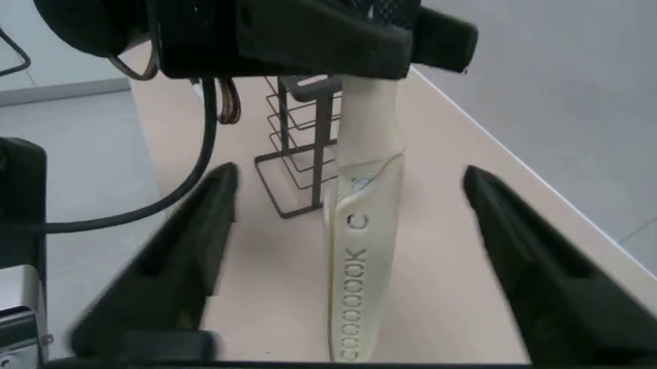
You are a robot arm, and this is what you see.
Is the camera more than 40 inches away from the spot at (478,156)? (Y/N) N
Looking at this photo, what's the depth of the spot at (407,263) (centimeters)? Maybe 46.6 centimeters.
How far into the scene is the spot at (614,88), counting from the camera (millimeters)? Close to 486 millimeters.
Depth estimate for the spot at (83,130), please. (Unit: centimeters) The camera is 164.1 centimeters from the spot at (83,130).
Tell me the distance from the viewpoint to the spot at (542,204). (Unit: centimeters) I'd say 59.3 centimeters.
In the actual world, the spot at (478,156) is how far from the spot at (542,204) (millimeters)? roughly 139 millimeters
